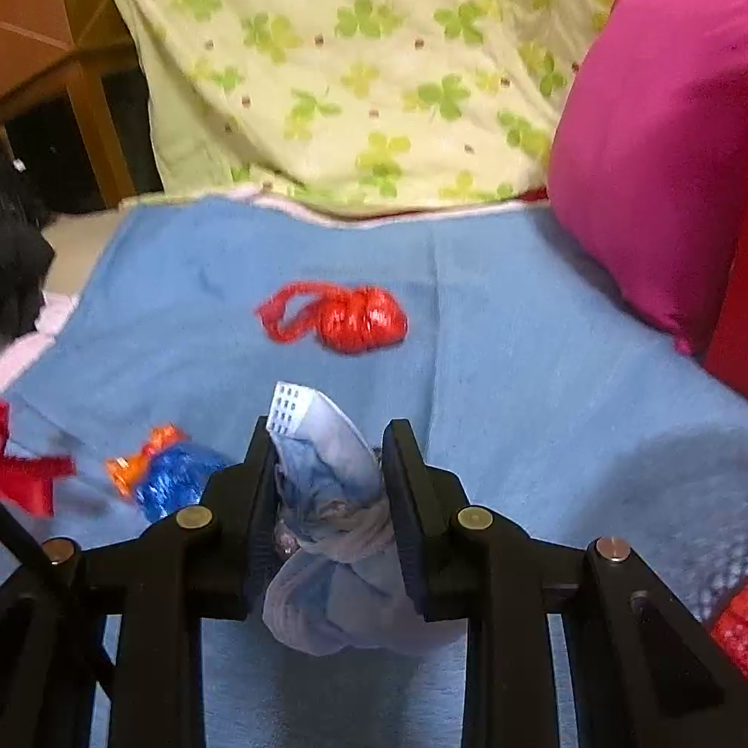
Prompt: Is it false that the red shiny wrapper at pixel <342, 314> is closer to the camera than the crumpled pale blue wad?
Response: Yes.

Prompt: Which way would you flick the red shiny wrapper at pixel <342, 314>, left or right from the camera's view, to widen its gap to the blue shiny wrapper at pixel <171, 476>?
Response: Right.

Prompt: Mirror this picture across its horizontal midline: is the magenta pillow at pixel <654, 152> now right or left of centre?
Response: Right.

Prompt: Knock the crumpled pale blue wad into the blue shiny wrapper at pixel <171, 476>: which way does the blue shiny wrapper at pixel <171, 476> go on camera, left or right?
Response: Left.

